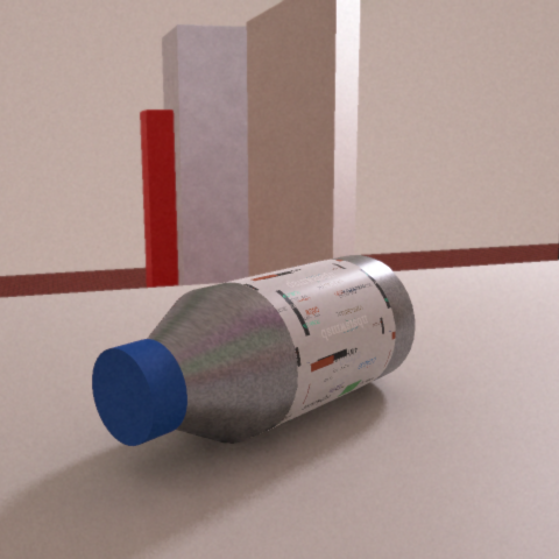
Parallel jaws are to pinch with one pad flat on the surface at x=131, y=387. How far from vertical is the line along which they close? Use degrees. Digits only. 90
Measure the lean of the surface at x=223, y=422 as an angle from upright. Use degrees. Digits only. 31
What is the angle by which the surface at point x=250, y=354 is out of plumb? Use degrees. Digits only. 21
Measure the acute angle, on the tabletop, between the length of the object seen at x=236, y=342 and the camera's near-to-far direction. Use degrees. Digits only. 40
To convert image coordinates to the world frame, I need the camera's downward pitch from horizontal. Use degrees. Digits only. 12
